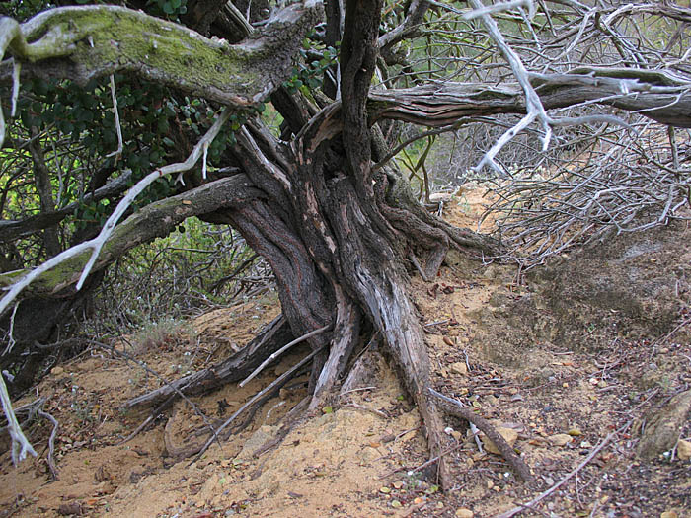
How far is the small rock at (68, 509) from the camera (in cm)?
292.7
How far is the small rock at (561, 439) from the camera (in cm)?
233.0
